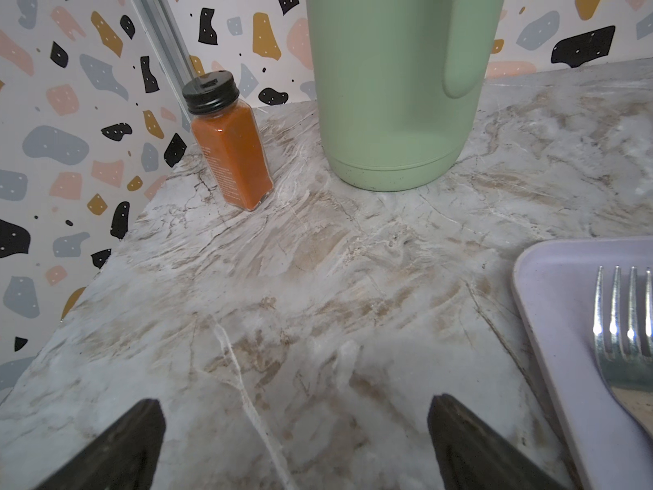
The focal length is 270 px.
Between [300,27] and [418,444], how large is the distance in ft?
1.415

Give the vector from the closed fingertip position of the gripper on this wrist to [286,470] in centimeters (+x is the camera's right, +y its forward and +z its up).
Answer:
(-1.1, 4.6, -5.8)

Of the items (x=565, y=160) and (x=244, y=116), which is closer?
(x=244, y=116)

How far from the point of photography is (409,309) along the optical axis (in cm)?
18.8

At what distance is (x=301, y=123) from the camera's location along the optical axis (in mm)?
360

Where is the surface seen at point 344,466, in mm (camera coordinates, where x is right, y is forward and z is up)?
(8, 139, -106)

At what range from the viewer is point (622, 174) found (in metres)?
0.237

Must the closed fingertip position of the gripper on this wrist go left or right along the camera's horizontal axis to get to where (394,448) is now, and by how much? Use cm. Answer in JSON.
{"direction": "right", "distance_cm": 4.4}

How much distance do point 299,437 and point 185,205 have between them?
24.5cm

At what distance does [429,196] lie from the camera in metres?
0.248

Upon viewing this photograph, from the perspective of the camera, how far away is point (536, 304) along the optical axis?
0.177 m

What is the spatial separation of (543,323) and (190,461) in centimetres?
21.5

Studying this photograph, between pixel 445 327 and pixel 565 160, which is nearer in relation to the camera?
pixel 445 327

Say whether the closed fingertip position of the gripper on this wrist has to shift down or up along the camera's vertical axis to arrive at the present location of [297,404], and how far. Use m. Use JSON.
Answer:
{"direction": "down", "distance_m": 0.035}

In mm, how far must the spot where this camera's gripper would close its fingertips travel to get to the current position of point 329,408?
72

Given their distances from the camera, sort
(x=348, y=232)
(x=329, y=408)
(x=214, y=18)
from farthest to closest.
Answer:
(x=214, y=18) > (x=348, y=232) > (x=329, y=408)

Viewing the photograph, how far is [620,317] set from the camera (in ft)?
0.552

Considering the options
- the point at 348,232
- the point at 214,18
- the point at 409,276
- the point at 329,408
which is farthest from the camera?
the point at 214,18

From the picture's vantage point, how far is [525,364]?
0.160m

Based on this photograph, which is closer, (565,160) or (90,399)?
(90,399)

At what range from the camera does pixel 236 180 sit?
24.0 cm

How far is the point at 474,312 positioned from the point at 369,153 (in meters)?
0.131

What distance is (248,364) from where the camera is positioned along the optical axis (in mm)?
176

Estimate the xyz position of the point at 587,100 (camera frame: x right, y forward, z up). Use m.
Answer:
(0.252, 0.300, 0.132)

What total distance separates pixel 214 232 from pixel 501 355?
238mm

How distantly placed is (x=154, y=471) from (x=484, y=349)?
170 mm

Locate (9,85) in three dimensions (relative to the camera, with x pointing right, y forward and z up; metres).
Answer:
(-0.283, 0.218, 0.133)
